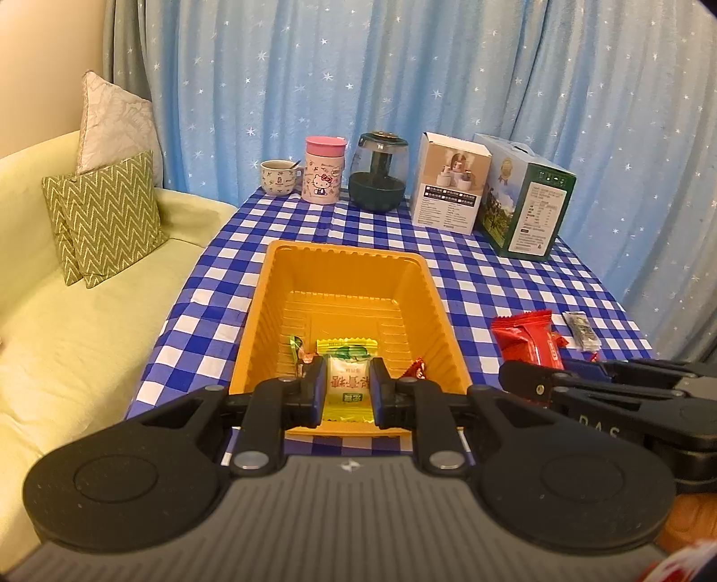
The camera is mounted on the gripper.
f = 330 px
Q: what depth is pixel <343, 56> at
Measure in millimeters. A rough figure will do.
A: I'd say 785mm.
Q: what depth is pixel <508, 75> at
Measure in millimeters. A rough figure will do.
A: I'd say 669mm.
Q: what depth is pixel <497, 16> at
Measure in millimeters. A rough figure will do.
A: I'd say 558mm.
Q: what depth is pixel <142, 84> at
Measure in millimeters. A rough figure will do.
A: I'd say 1038mm.
Q: what depth is pixel <131, 338> at
Measure in millimeters. A rough figure will do.
A: I'd say 748mm.
